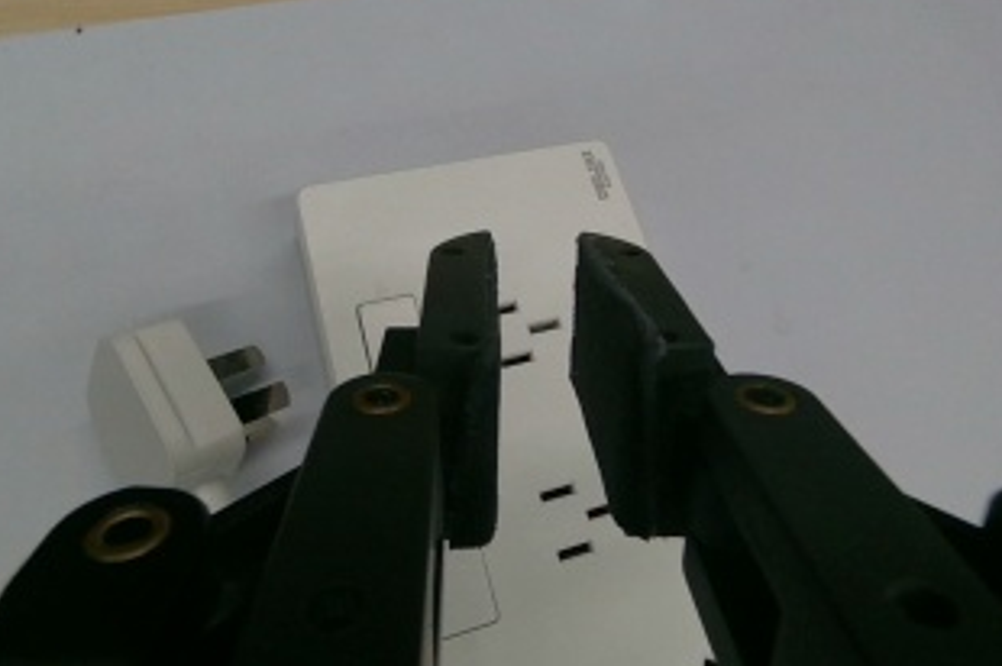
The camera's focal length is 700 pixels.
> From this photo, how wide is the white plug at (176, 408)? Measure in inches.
roughly 1.4 in
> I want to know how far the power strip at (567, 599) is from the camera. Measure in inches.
I'd estimate 5.7 in.
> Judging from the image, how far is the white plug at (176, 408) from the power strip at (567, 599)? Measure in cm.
8.8 cm or so.
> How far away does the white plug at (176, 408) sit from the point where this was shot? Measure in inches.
Approximately 5.3 in.
